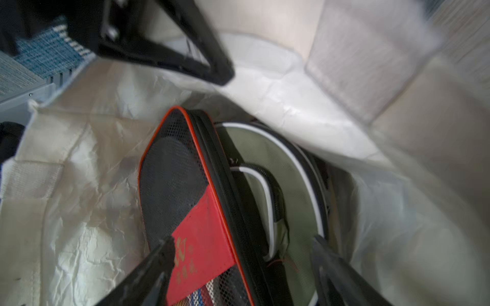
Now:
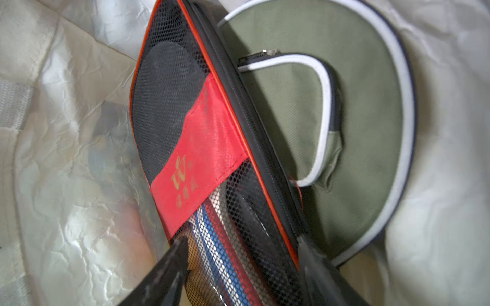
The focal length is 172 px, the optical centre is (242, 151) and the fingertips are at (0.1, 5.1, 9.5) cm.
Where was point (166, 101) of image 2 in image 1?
[171, 185]
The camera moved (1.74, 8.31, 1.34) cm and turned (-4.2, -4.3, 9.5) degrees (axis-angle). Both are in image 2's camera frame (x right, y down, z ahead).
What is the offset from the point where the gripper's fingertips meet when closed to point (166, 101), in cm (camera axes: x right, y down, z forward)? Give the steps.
Same point in image 1: (171, 185)
Lens distortion: small
Without the rotation = (171, 185) rotated by (4.2, 4.3, -9.5) degrees = (192, 181)
Disparity in y = 181 - 101 = 80 px
Pixels from centre = 181 - 151 = 30 px
Depth = (focal length · move down - pixels from centre · move ahead) / disparity = (172 · 8.31 - 30 · 1.34) / 80 = (1429.32 - 40.2) / 80 = 1389.12 / 80 = 17.4 cm
Right of the camera ≈ -7.7 cm
Down from the camera ≈ -4.7 cm
From the fingertips = (right, down, depth) - fingertips = (-7.7, -4.7, 17.4) - (0.1, 5.1, 9.5) = (-7.8, -9.8, 7.9) cm
Between the fingers? no
